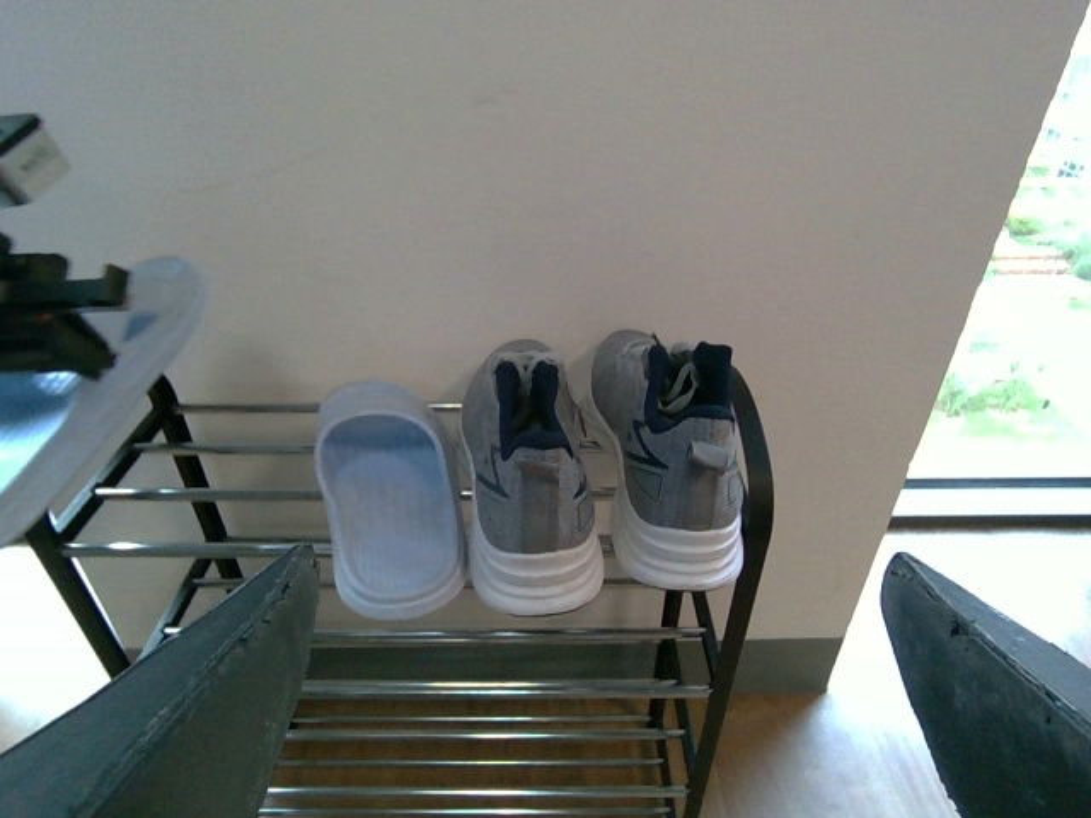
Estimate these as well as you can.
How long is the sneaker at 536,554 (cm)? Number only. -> 17.8
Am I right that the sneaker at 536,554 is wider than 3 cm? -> Yes.
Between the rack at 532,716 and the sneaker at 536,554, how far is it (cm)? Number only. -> 61.1
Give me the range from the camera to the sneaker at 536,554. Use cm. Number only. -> 40.9
